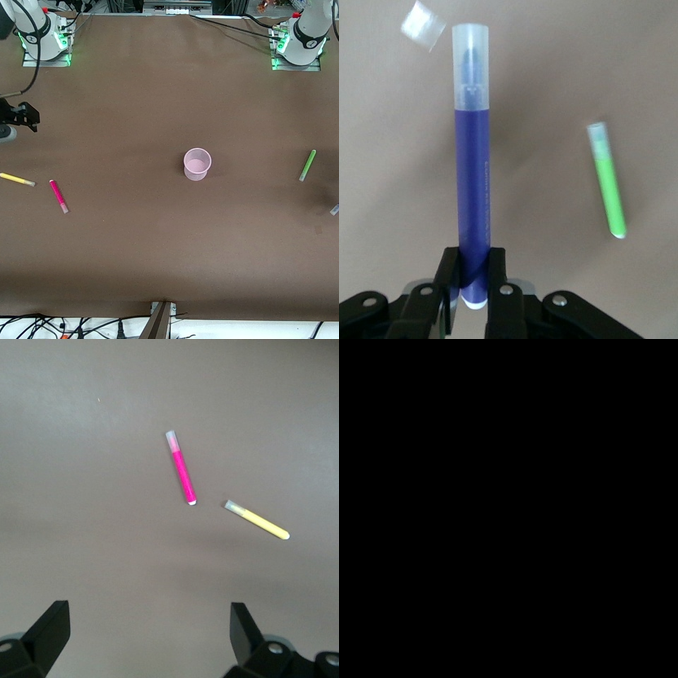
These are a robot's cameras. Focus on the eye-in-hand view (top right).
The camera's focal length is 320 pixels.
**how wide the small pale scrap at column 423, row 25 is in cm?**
3.0 cm

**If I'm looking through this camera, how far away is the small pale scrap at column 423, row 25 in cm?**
25.4 cm

